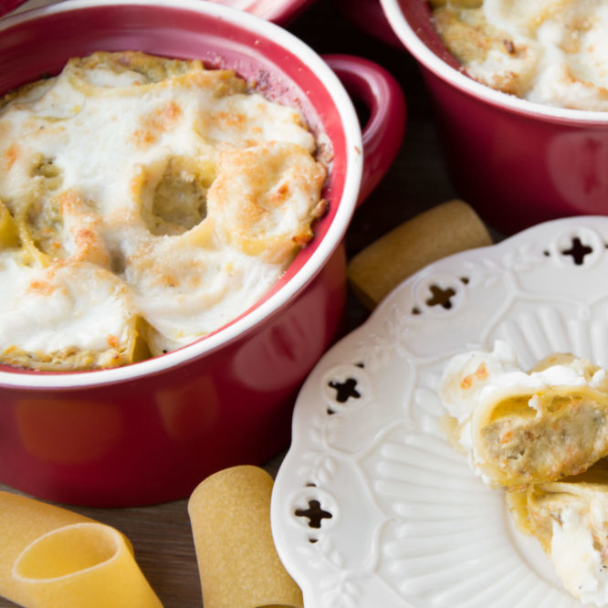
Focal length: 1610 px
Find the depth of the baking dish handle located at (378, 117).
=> 0.381m
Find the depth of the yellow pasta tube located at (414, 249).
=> 0.408m
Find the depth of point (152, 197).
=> 0.379m
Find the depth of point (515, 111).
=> 0.379m
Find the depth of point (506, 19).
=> 0.406m
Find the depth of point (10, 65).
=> 0.398m
